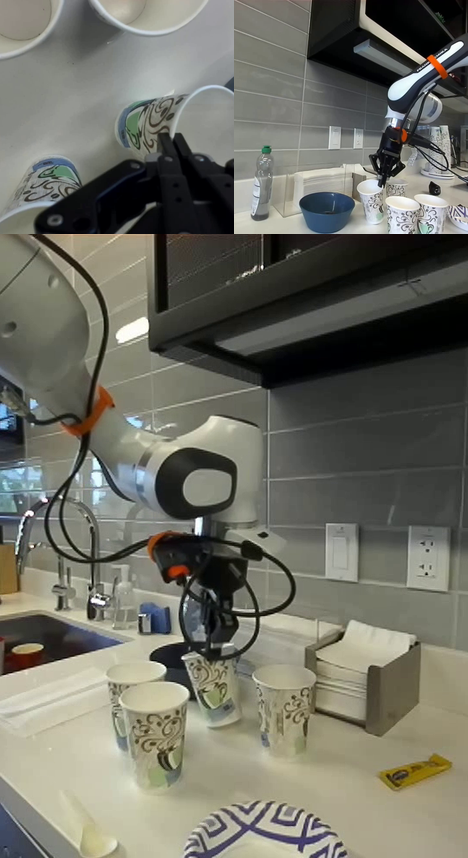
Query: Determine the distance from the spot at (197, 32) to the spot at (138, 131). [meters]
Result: 0.145
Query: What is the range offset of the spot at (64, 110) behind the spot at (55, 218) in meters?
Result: 0.181
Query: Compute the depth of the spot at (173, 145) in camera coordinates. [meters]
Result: 0.146
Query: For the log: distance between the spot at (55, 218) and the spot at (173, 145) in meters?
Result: 0.085
